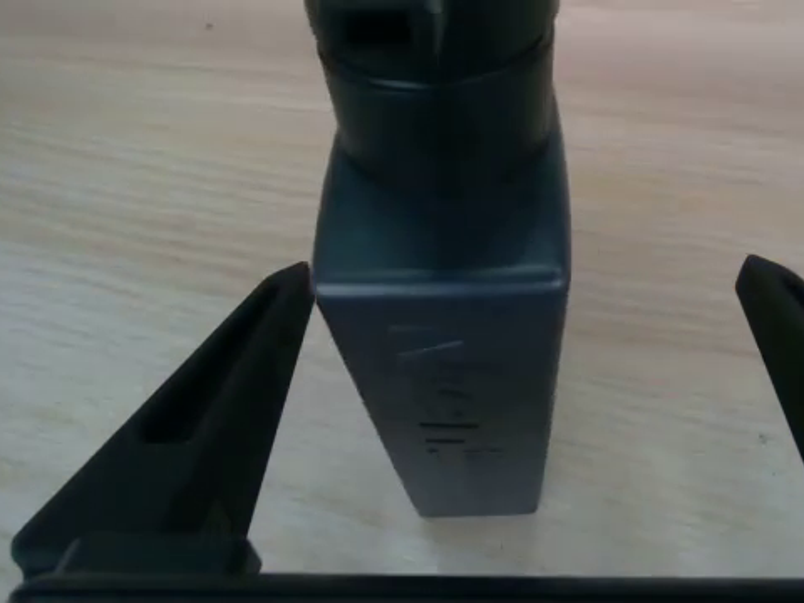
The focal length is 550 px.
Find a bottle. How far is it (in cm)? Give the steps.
Pixel: (441, 253)
Edge pixels: (313, 260), (567, 254)
Size in the image = sqrt((567 - 313)**2 + (260 - 254)**2) = 254 px
Physical size ~ 3.4 cm
Depth = focal length * physical size / size in the image = 550 * 3.4 / 254 = 7.4 cm
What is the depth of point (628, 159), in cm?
24.3
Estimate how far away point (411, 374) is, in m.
0.086
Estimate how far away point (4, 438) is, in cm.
17.0
